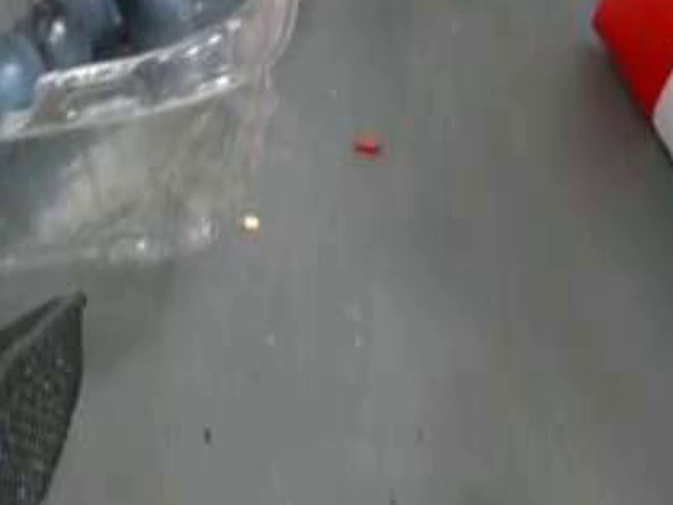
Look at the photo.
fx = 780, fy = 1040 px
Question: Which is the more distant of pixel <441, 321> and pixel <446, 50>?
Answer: pixel <446, 50>

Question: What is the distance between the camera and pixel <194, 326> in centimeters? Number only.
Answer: 16.6

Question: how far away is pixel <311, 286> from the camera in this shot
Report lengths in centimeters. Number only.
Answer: 18.5

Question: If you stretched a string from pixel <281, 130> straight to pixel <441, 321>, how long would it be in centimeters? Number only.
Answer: 6.7

